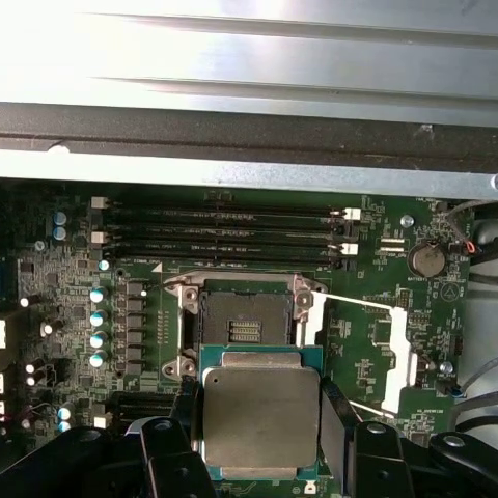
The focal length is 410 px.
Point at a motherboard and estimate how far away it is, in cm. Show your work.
Location: (137, 280)
Edge pixels: (28, 315), (463, 315)
Size in pixels = 463 − 28 = 435 px
Actual size ≈ 28.1 cm
Distance from the camera = focal length × actual size ÷ size in pixels = 410 × 28.1 ÷ 435 = 26.5 cm
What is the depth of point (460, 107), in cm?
27.0
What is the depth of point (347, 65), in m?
0.265
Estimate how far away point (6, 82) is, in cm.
26.5
